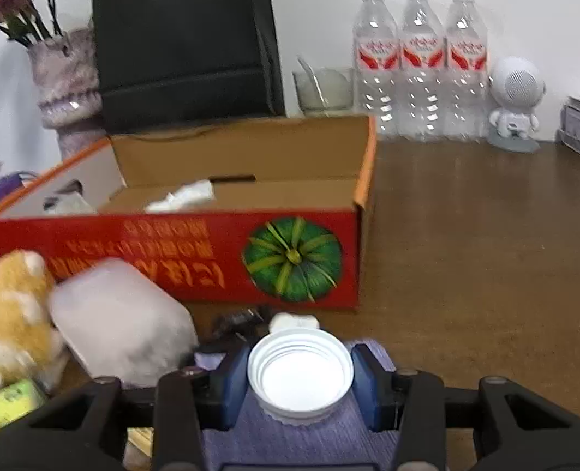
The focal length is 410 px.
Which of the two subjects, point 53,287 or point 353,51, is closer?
point 53,287

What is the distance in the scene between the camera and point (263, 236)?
23.0 cm

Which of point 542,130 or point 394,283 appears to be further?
point 542,130

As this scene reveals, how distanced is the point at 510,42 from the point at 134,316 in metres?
0.602

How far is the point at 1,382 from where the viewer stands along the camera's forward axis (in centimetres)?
18.3

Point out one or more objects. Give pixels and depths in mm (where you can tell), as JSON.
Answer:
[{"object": "translucent plastic container", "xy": [121, 320], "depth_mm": 201}, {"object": "white jar lid", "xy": [300, 375], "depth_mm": 120}, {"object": "purple cloth", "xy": [299, 432]}, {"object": "red cardboard box", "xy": [201, 252], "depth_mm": 245}, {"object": "green packet", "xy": [1, 410], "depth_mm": 163}]

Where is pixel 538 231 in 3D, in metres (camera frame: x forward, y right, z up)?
(0.303, 0.214, 0.006)

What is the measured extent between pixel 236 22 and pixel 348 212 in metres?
0.363

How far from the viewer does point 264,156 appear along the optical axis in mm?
445

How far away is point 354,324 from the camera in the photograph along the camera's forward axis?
23.5 centimetres

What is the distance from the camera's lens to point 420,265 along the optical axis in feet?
0.921

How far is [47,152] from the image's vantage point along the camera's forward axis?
0.727 metres

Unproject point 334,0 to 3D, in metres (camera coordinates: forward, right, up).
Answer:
(0.519, 0.063, 0.344)

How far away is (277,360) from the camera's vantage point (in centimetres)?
12.3

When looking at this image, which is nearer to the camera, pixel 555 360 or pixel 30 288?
pixel 555 360

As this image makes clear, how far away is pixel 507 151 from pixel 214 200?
0.392m

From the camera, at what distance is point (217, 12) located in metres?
0.454

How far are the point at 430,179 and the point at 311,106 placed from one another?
8.15 inches
